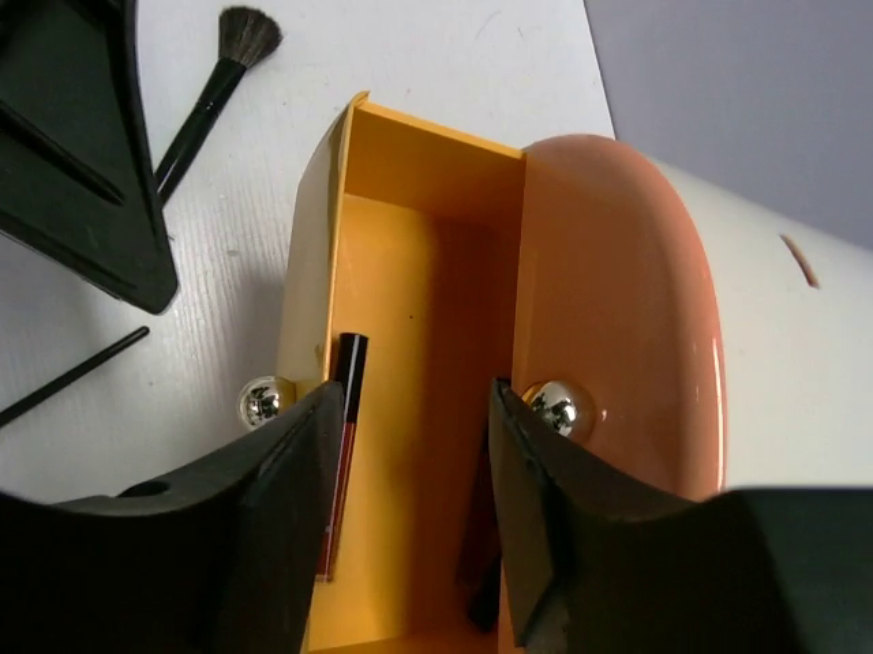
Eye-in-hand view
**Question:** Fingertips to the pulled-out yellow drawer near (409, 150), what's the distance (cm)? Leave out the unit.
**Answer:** 10.9

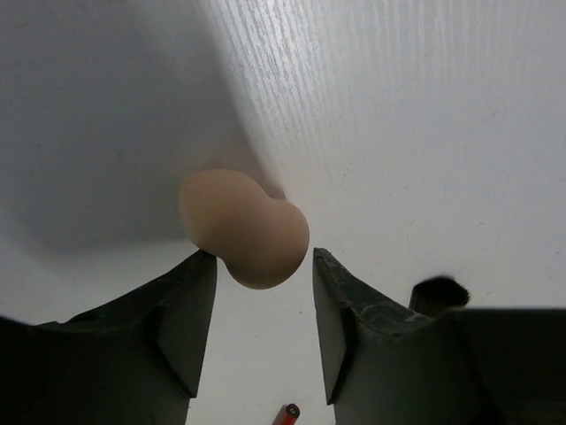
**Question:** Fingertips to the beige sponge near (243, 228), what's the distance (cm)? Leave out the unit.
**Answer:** 3.0

